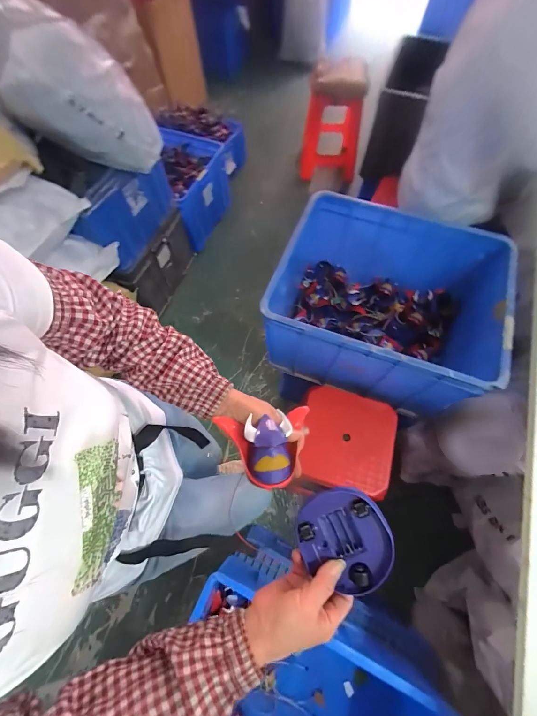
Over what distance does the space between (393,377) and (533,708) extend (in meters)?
0.585

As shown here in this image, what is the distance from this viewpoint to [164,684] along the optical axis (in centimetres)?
27.9

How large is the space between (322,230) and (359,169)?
81.5 centimetres

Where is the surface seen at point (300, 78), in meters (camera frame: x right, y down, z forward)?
(0.187, -1.592, 1.676)

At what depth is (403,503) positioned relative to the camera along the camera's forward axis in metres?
1.170

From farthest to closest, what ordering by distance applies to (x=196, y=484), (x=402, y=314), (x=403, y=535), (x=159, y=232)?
(x=159, y=232) > (x=403, y=535) > (x=402, y=314) > (x=196, y=484)

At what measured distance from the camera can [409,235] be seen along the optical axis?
2.887 ft

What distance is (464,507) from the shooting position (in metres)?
1.007

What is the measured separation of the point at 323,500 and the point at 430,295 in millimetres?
943

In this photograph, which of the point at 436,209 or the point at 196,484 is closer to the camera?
the point at 196,484

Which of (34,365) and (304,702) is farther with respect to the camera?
(304,702)

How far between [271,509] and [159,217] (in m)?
1.317

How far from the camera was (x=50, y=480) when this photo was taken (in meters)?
0.215

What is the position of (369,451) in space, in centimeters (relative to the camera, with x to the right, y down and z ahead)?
(27.8, 25.8, 79.4)

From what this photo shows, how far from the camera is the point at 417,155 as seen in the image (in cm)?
95.8

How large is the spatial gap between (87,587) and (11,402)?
6.34 inches

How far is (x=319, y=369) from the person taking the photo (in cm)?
90.6

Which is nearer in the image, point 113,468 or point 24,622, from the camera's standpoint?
point 24,622

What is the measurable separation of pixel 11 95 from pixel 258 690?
5.177 feet

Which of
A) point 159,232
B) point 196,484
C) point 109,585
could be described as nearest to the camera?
point 109,585

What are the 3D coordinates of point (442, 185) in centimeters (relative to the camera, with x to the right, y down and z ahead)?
(59.1, -58.5, 98.8)

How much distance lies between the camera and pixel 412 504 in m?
1.154

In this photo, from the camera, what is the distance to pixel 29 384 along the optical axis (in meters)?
0.205
